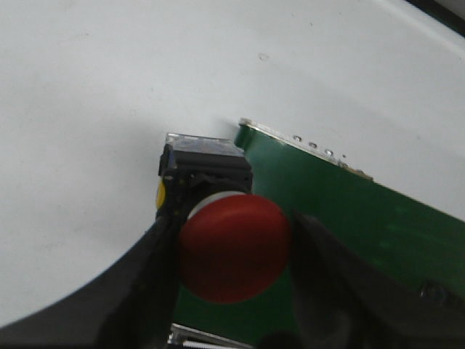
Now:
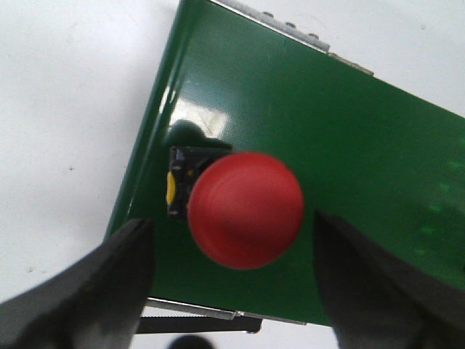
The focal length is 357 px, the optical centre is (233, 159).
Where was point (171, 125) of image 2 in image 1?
hidden
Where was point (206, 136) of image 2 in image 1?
hidden
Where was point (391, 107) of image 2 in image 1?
[386, 205]
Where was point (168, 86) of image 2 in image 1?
hidden
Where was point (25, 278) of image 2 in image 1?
hidden
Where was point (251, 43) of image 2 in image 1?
[284, 157]
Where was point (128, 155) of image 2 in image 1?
hidden
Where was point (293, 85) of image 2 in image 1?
[313, 186]
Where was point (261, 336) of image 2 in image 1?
out of view
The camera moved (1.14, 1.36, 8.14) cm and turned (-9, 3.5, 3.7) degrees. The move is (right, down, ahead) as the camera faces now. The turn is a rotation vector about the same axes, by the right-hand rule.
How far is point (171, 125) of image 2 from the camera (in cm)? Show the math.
Same point in image 1: hidden, so can't triangulate
Depth by eye: about 17.8 cm
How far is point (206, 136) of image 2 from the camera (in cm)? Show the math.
Same point in image 1: hidden, so can't triangulate
Depth by eye: about 18.3 cm
